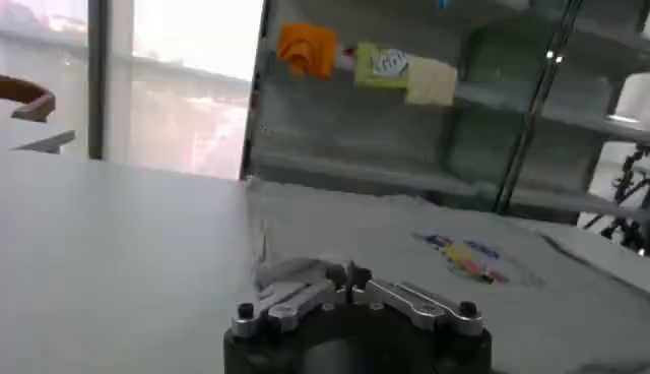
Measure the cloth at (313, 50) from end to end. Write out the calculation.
Actual span ≈ 17.7 cm
Endpoints: (278, 46), (334, 53)
Apparent span = sqrt((334 - 278)^2 + (53 - 46)^2) = 56 px
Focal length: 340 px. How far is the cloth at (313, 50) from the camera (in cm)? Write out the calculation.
Depth = focal length * actual span / apparent span = 340 * 17.7 / 56 = 107.5 cm
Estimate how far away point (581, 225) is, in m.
2.04
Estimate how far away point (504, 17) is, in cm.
132.9
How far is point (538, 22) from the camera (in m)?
1.20
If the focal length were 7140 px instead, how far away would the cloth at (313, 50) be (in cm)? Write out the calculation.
Depth = focal length * actual span / apparent span = 7140 * 17.7 / 56 = 2256.8 cm
